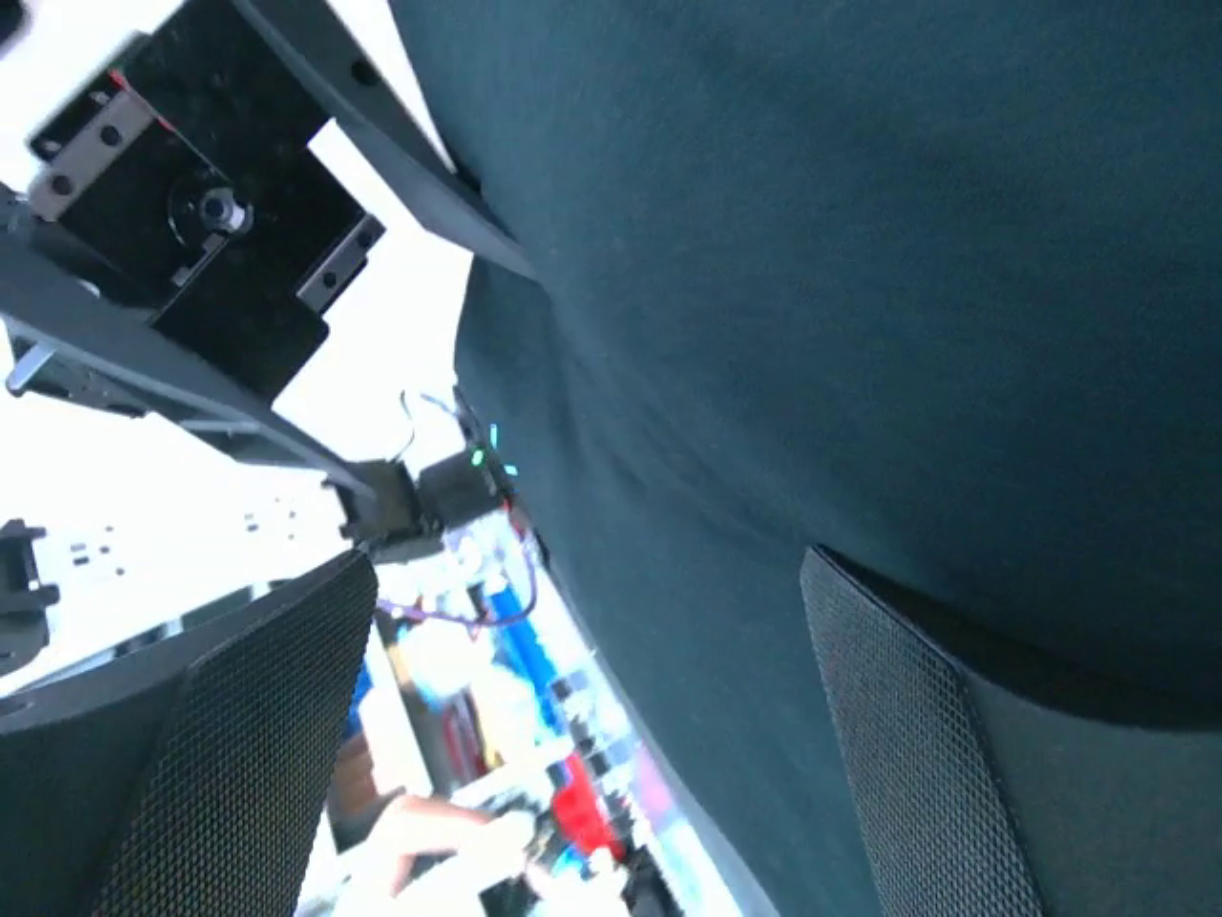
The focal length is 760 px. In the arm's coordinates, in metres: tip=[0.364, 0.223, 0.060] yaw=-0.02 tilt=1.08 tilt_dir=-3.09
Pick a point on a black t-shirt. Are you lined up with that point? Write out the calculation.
Black t-shirt: at (875, 297)
Spot straight below the gripper: (742, 488)
Gap right in the image ≈ 0.013 m
Gap up in the image ≈ 0.060 m
Image right, in the arm's axes = (cos(yaw), sin(yaw)) = (cos(-0.02), sin(-0.02)) = (1.000, -0.020)
Image up, in the arm's axes = (-sin(yaw), cos(yaw)) = (0.020, 1.000)
Move = gap right × image right + gap up × image up = 0.013 × (1.000, -0.020) + 0.060 × (0.020, 1.000) = (0.014, 0.060) m
Target = tip + move = (0.364, 0.223) + (0.014, 0.060) = (0.378, 0.283) m
Length of the move = √(0.014² + 0.060²) = 0.062 m
Lined up (within 0.02 m)? 0.062 ≥ 0.02, so no
